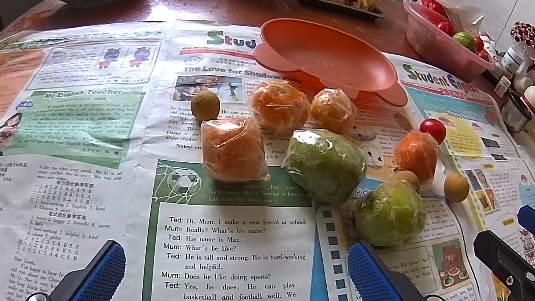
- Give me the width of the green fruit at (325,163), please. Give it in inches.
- roughly 2.0 inches
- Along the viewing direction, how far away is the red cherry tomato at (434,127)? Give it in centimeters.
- The red cherry tomato at (434,127) sits about 21.4 centimeters away.
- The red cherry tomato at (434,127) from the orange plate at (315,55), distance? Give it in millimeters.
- I'd say 155 millimeters.
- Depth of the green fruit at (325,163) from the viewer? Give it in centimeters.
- 15.3 centimeters from the camera.
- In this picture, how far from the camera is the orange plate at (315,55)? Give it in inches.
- About 11.3 inches.
